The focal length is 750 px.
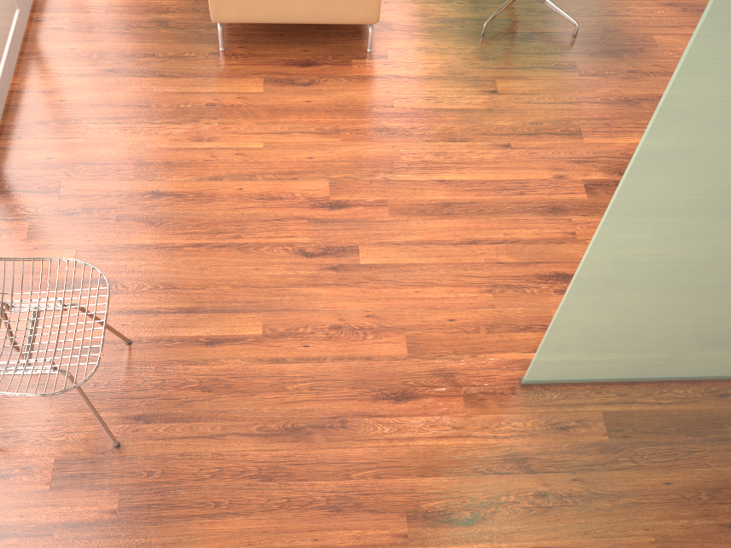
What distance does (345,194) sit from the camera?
3.53 metres

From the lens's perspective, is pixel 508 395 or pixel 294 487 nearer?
pixel 294 487

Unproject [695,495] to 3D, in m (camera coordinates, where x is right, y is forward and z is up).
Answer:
(1.21, 2.72, -0.81)

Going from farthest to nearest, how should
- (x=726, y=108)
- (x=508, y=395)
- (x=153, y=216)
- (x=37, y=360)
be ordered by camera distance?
(x=153, y=216), (x=508, y=395), (x=37, y=360), (x=726, y=108)

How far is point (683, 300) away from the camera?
2.57 metres

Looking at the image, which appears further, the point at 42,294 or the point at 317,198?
the point at 317,198

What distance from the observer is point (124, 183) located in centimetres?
348

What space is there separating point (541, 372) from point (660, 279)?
24.6 inches

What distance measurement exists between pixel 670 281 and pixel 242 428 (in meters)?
1.57

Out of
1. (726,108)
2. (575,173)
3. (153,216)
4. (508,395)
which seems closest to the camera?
(726,108)

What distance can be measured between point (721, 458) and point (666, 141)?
1.45 m

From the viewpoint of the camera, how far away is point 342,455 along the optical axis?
2725 mm

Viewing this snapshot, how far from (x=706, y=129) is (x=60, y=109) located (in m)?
2.99

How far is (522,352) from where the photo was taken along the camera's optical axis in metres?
3.06

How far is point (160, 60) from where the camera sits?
13.2ft

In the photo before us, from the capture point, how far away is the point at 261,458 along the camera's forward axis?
269 centimetres

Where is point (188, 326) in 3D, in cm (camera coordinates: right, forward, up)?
(-71, 303, -21)

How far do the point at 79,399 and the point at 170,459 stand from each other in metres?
0.44

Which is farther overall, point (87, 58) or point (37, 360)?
point (87, 58)

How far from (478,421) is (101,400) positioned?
1.44 meters

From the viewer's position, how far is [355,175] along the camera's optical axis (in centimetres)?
361

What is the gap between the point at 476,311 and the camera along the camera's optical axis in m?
3.17

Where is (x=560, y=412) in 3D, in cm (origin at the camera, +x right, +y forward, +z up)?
(76, 290, -54)
